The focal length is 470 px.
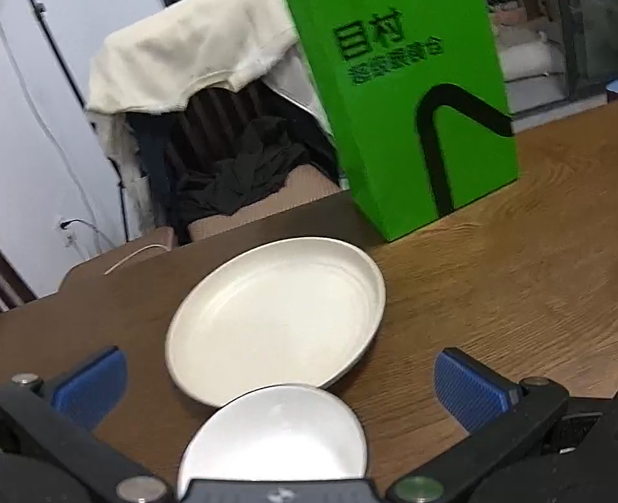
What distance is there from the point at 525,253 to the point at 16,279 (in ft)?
4.023

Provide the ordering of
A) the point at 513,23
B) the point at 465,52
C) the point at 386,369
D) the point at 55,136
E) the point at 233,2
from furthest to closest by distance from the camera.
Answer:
the point at 513,23
the point at 55,136
the point at 233,2
the point at 465,52
the point at 386,369

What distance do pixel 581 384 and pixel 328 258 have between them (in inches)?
10.39

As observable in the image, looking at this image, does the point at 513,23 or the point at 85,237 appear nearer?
the point at 85,237

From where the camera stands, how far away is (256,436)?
296 mm

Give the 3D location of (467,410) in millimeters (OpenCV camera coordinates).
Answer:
(40, 40, 110)

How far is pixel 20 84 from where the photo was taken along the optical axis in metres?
1.371

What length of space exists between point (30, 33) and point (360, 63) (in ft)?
4.763

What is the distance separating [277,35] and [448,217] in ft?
2.715

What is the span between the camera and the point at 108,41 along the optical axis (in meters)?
1.078

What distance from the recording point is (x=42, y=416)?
0.070 meters

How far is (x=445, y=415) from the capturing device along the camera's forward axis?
12.21 inches

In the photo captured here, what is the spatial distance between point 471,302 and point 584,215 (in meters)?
0.157

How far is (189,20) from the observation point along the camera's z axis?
106.9cm

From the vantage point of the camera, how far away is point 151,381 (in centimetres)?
42.5

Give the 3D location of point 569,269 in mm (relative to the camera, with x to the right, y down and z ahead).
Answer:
(228, 17, 369)

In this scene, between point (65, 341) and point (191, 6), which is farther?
point (191, 6)

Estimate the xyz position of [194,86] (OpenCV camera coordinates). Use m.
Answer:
(-0.294, -0.429, 1.152)

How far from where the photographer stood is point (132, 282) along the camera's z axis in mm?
571

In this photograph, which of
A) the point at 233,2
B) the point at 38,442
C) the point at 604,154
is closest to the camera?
the point at 38,442

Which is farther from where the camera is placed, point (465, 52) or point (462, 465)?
point (465, 52)

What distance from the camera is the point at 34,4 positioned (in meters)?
1.220

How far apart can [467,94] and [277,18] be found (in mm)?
815
